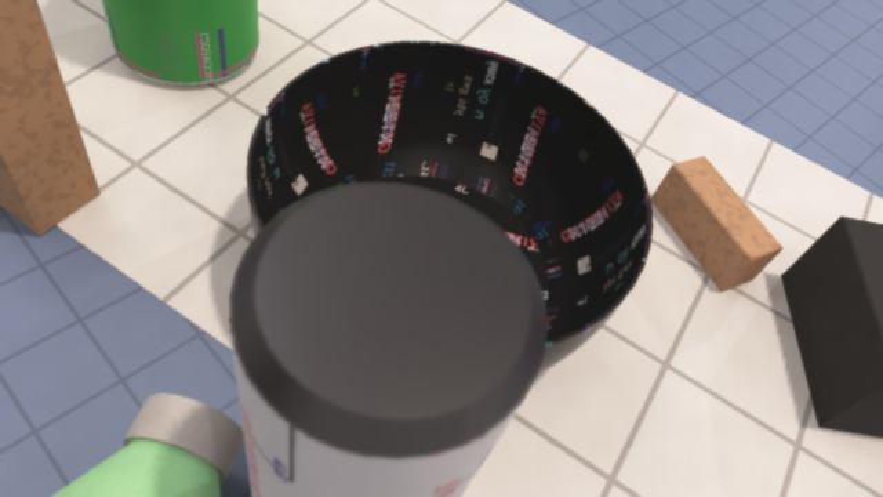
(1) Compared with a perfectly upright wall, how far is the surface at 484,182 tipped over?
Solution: About 39 deg
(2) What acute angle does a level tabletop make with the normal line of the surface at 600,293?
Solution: About 18 deg
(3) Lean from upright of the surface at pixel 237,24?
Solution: About 0 deg
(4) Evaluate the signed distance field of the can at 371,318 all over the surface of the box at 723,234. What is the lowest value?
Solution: About 0.157 m
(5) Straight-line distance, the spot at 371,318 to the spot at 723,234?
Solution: About 0.223 m
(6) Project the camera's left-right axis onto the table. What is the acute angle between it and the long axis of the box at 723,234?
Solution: About 64 deg
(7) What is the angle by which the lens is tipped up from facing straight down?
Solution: About 38 deg
